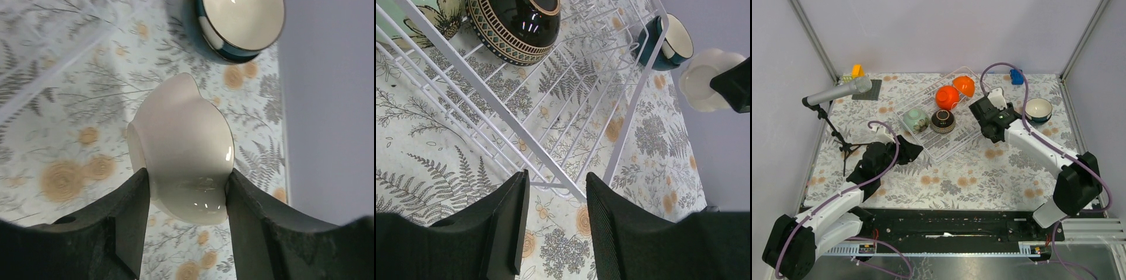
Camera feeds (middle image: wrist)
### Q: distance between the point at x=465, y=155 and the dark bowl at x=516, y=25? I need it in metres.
0.140 metres.

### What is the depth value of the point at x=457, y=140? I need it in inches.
9.9 inches.

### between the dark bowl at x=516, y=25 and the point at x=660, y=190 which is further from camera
The point at x=660, y=190.

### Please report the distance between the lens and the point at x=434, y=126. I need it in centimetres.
23.8 centimetres.

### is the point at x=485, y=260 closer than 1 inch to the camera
No.

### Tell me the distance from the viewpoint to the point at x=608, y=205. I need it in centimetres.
8.9 centimetres.

